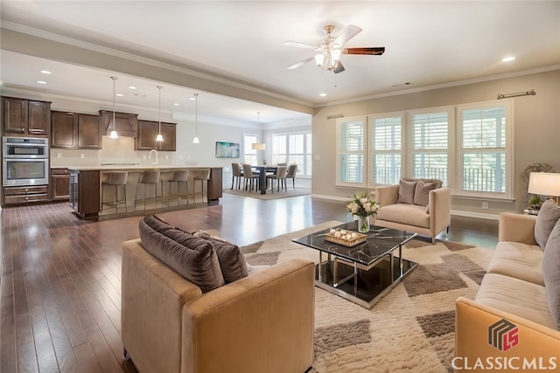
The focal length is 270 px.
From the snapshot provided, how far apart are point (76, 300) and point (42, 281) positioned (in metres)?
0.65

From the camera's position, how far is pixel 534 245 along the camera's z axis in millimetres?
2336

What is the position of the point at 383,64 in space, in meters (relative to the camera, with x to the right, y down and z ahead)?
(1.78, -2.10, 4.66)

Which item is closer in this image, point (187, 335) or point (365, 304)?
point (187, 335)

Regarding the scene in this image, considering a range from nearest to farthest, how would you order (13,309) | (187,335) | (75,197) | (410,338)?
1. (187,335)
2. (410,338)
3. (13,309)
4. (75,197)

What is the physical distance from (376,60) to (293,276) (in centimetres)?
434

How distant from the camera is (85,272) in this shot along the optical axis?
9.20 feet

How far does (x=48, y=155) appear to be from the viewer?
6.78 meters

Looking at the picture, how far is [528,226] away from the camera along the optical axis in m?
2.41

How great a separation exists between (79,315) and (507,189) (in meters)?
6.59

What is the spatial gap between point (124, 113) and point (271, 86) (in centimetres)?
477

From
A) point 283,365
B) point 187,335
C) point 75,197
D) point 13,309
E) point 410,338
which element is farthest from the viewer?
point 75,197

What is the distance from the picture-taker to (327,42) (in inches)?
137

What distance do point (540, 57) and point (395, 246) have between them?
4476 millimetres

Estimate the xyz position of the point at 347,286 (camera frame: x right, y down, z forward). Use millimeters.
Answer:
(605, 897, 2424)

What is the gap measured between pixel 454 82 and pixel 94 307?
6899mm

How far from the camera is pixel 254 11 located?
10.1ft

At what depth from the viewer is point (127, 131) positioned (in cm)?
806

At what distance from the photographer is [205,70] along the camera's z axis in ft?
16.6

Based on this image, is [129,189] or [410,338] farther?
[129,189]

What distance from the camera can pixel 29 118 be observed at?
645cm

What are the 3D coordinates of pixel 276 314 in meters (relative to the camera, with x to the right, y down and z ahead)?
(-0.01, 0.59, 1.25)

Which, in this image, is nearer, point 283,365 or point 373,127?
point 283,365
